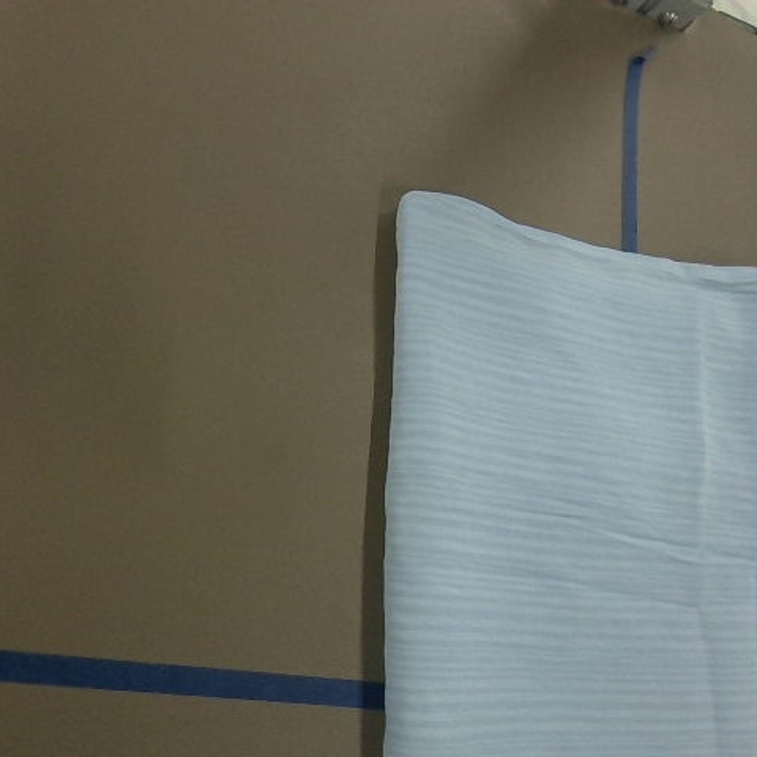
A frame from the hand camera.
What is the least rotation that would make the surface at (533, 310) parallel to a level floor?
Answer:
2 deg
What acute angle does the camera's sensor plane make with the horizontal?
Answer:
27 deg
